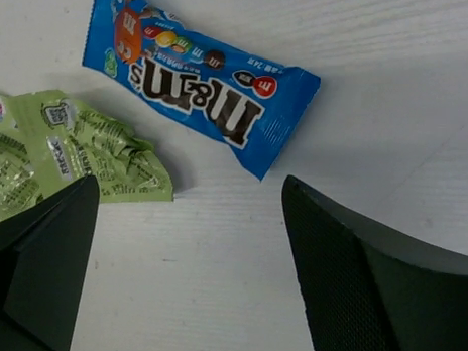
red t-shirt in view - no
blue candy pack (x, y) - (199, 89)
